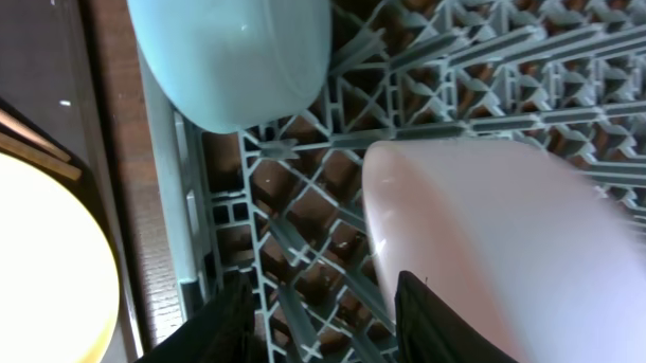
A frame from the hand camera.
<question>Is the separation between the spot at column 427, row 300 and the camera under 40 mm?</question>
<answer>No.</answer>
<question>depth of the spot at column 118, row 225
[millimetres]</question>
<answer>228 mm.</answer>
<question>The spot at column 427, row 300 and the spot at column 328, row 139: distance, in millimetres?</question>
<answer>186 mm.</answer>
